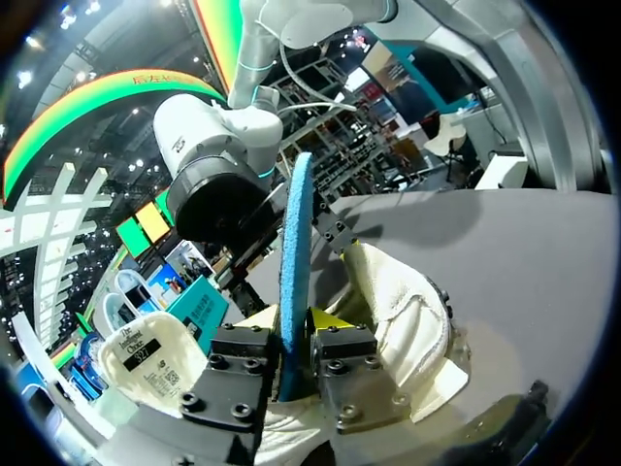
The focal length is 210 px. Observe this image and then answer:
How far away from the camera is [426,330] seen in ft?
0.287

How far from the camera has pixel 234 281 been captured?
0.624 feet

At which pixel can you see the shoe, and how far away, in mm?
[408,311], 91 mm

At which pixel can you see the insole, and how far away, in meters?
(294, 251), 0.091 meters

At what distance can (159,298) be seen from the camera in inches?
182.07

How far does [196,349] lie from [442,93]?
1.365 m

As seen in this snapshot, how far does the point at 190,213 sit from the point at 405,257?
0.857ft

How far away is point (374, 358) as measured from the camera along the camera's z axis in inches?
2.67

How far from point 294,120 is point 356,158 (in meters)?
0.923

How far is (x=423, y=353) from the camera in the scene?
83mm

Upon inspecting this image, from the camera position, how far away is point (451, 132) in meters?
1.428

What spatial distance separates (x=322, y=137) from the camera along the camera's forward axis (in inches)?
88.99

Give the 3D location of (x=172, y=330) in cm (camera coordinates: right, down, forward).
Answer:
(-9.6, 7.2, 11.5)

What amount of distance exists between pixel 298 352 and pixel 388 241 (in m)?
0.285

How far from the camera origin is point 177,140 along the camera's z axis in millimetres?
191

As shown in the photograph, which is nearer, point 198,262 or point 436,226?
point 436,226

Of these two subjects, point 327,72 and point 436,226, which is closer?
point 436,226

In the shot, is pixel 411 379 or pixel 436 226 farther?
pixel 436 226

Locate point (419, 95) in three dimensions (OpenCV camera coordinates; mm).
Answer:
(2194, -2574, 2774)
